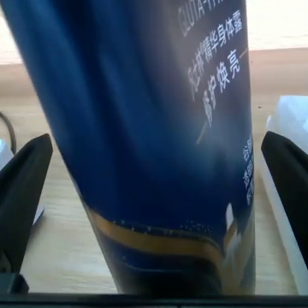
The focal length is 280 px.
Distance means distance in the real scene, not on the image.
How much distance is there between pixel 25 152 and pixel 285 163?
3.82 inches

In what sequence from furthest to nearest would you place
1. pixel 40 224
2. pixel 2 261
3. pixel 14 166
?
pixel 40 224 → pixel 14 166 → pixel 2 261

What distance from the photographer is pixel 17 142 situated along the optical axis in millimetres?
292

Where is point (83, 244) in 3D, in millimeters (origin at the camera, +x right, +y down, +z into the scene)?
(-47, 61, 184)

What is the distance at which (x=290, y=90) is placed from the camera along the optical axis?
0.309 m

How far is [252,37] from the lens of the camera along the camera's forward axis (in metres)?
0.397

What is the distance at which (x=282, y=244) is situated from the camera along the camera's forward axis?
16.9 cm

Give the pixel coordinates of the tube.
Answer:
(156, 146)

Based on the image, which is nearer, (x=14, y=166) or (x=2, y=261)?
(x=2, y=261)

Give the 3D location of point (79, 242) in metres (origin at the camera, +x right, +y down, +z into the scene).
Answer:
(-0.050, 0.060, 0.185)

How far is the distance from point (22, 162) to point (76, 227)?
0.110 meters

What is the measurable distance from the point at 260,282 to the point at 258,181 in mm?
79

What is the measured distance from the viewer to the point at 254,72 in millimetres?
350

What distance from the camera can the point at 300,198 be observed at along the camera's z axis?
9.6 cm

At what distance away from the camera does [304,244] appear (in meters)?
0.094

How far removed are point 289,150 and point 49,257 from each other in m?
0.156

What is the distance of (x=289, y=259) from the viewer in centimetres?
16.0
